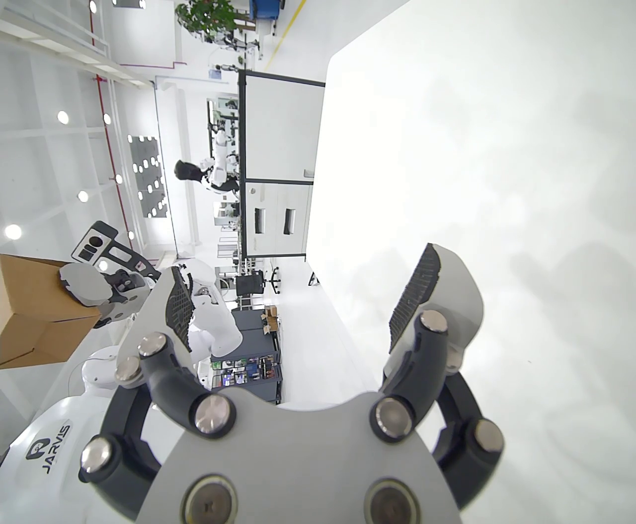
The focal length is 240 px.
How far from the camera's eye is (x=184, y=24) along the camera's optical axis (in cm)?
342.7

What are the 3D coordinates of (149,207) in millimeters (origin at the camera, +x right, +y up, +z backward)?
(-3993, 1250, -6080)

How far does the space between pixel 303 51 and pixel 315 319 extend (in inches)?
130.53

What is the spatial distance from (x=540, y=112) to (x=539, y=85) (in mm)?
23

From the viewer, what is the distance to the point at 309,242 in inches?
30.82

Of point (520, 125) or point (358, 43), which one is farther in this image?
point (358, 43)

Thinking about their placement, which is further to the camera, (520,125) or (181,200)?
(181,200)

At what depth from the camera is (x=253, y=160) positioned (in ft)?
2.906

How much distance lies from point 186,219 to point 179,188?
0.784 meters

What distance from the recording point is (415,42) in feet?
0.997

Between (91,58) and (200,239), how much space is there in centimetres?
415.8

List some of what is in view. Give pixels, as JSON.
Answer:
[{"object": "carton", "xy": [35, 312]}]

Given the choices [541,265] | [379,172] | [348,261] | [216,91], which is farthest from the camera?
[216,91]

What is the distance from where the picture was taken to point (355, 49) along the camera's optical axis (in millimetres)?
464

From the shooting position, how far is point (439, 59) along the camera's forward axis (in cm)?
26.6

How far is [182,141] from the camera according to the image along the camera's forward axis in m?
5.955

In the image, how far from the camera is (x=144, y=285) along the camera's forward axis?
1.169ft

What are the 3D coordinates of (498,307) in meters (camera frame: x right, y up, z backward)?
(0.185, -0.049, -0.217)
